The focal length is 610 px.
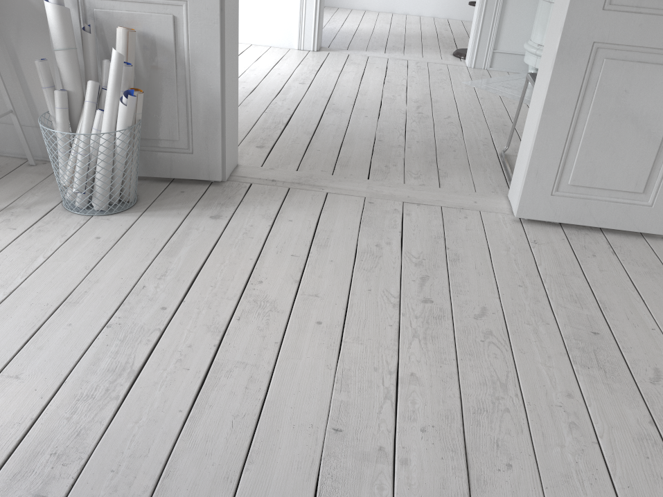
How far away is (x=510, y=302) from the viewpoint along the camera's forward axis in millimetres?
2108

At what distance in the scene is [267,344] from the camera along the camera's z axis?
5.95 feet

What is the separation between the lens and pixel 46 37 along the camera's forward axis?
8.49ft

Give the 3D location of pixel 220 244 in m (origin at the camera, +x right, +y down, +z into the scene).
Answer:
(-0.42, -0.02, 2.30)

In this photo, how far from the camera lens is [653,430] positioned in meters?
1.62

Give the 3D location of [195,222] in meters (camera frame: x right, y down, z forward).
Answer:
(-0.54, -0.10, 2.44)

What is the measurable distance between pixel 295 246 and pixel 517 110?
5.49 ft

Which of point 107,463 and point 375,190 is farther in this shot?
point 375,190

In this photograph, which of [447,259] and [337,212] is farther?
[337,212]

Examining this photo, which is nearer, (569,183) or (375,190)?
(569,183)

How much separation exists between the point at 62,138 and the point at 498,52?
13.1ft

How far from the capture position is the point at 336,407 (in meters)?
1.60

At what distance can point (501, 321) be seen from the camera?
2.01 meters

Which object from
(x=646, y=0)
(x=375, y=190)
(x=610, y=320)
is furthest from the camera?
(x=375, y=190)

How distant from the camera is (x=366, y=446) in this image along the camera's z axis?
149 cm

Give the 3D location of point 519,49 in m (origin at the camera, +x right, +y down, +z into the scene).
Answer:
(1.61, -1.70, 5.25)

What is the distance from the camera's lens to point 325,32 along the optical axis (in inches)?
247

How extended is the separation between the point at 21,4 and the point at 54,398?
180 centimetres

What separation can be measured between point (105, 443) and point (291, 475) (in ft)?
1.45

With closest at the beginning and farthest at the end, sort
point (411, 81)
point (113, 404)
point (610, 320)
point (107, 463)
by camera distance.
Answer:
1. point (107, 463)
2. point (113, 404)
3. point (610, 320)
4. point (411, 81)

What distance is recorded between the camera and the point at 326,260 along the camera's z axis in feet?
7.41

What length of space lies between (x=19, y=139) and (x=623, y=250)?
2.70 metres

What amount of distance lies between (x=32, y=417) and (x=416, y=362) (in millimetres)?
1019
